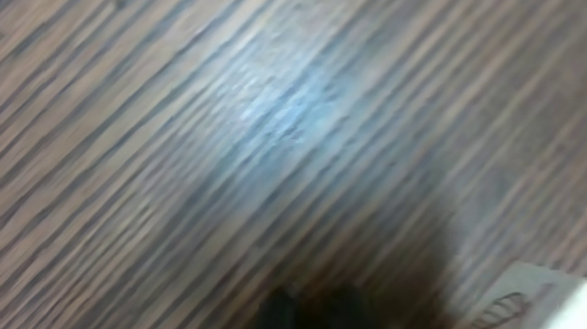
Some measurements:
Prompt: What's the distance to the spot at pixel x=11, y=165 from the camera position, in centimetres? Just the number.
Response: 10.5

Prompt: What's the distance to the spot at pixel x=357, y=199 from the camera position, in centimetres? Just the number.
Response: 10.1

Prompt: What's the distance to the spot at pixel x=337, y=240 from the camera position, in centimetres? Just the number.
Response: 10.0

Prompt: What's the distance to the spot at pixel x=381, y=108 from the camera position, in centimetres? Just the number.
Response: 10.3

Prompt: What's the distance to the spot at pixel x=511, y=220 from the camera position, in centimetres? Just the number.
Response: 9.9

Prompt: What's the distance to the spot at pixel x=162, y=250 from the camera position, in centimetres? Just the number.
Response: 10.2

